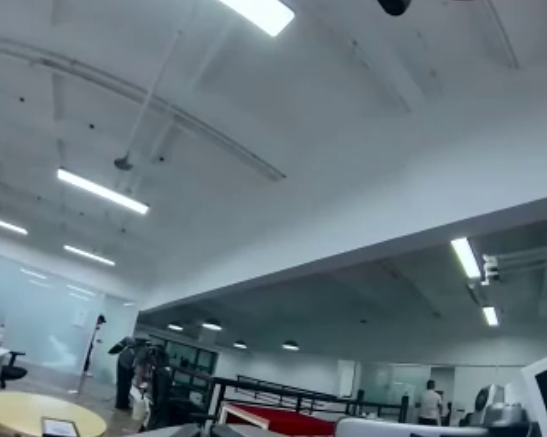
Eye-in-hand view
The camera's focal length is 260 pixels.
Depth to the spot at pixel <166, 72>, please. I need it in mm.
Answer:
Looks like 2369 millimeters.
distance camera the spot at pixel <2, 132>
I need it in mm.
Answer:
2892 millimeters.
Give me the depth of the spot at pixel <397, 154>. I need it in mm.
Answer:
Close to 2178 millimeters.
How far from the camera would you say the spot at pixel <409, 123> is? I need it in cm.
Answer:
About 222.4 centimeters.
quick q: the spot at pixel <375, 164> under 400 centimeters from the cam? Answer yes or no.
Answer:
Yes
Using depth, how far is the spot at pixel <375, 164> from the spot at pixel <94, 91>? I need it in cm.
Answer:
About 307.3 centimeters.
